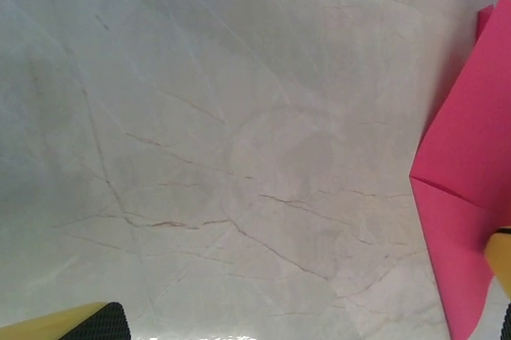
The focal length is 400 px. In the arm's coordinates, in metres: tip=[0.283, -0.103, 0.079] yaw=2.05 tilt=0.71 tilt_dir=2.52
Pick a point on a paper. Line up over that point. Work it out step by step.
Paper: pixel (485, 145)
Spot straight below the gripper: (204, 249)
Error right in the image: about 0.163 m
Error up in the image: about 0.029 m
Image right, in the arm's axes = (cos(yaw), sin(yaw)) = (cos(2.05), sin(2.05)) = (-0.461, 0.887)
Image up, in the arm's axes = (-sin(yaw), cos(yaw)) = (-0.887, -0.461)
Move = error right * image right + error up * image up = 0.163 * (-0.461, 0.887) + 0.029 * (-0.887, -0.461) = (-0.101, 0.131) m
Goal = tip + move = (0.283, -0.103) + (-0.101, 0.131) = (0.182, 0.028) m
Length of the move = sqrt((-0.101)^2 + 0.131^2) = 0.165 m
Lined up to begin with (within 0.02 m)? 0.165 >= 0.02, so no
